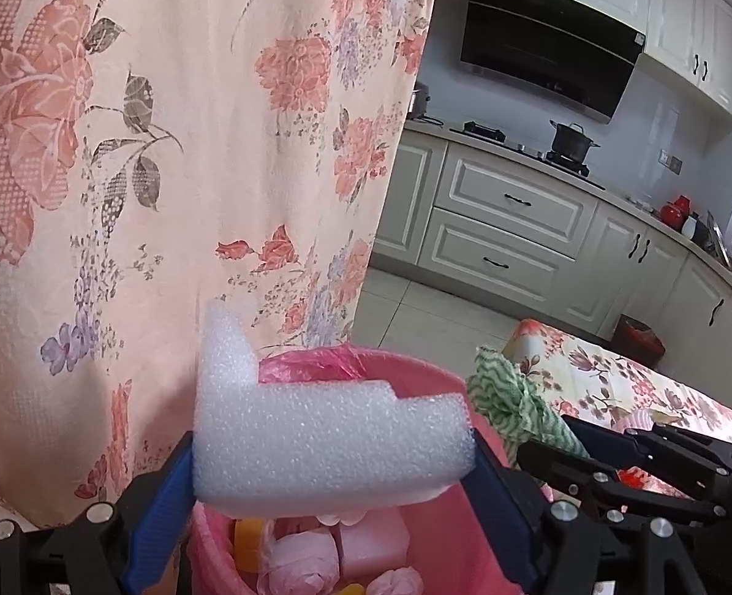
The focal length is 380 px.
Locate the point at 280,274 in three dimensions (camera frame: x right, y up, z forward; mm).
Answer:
(-79, 22, 344)

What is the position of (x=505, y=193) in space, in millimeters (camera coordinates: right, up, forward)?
(638, 481, 1608)

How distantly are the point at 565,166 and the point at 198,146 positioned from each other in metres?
1.903

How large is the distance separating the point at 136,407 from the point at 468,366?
4.578 ft

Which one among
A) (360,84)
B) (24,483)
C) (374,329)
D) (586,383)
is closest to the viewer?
(24,483)

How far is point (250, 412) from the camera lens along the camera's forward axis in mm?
103

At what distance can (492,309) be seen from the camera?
1.881 meters

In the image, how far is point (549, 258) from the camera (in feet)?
5.445

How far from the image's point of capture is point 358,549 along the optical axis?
0.305 meters

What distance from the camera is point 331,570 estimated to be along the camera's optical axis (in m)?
0.280

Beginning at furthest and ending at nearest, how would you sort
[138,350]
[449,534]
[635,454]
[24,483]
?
[449,534] → [138,350] → [635,454] → [24,483]

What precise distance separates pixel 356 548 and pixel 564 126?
197.8 centimetres

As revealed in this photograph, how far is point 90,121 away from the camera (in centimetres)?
11.1

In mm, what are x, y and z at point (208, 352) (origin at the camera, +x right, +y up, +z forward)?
(-52, -18, 117)

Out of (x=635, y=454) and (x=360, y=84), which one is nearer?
(x=635, y=454)

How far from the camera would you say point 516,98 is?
1810 mm

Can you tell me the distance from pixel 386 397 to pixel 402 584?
0.928ft

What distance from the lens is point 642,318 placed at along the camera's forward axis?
62.61 inches

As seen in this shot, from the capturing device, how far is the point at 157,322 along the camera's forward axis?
21.4cm

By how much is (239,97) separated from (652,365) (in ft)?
6.388

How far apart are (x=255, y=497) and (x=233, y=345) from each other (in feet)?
0.170

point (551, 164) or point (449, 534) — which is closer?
point (449, 534)

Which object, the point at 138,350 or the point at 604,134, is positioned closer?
the point at 138,350
